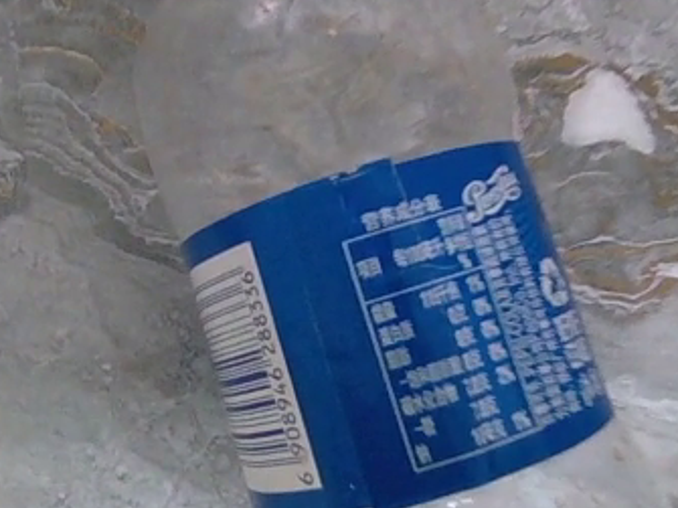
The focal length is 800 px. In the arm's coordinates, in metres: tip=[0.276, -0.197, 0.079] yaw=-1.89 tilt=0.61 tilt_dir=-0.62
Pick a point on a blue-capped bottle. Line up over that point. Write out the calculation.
Blue-capped bottle: at (286, 128)
Where the gripper would land: (302, 465)
Error right in the picture ≈ -0.001 m
Error up in the picture ≈ 0.045 m
Picture right, in the arm's axes = (cos(yaw), sin(yaw)) = (cos(-1.89), sin(-1.89)) = (-0.314, -0.949)
Picture up, in the arm's axes = (-sin(yaw), cos(yaw)) = (0.949, -0.314)
Move = error right × picture right + error up × picture up = -0.001 × (-0.314, -0.949) + 0.045 × (0.949, -0.314) = (0.043, -0.013) m
Target = tip + move = (0.276, -0.197) + (0.043, -0.013) = (0.319, -0.210) m
Length of the move = √(0.043² + (-0.013)²) = 0.045 m
Lined up before moving (within 0.02 m)? 0.045 ≥ 0.02, so no
